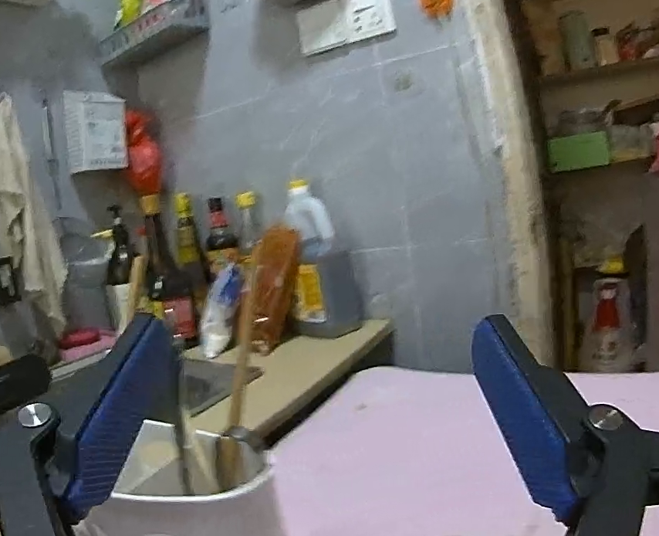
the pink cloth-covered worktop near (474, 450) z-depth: 37.5 centimeters
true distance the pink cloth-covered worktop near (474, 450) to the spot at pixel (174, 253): 62.8 centimeters
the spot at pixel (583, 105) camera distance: 164.2 centimeters
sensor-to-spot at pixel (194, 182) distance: 95.4 centimeters
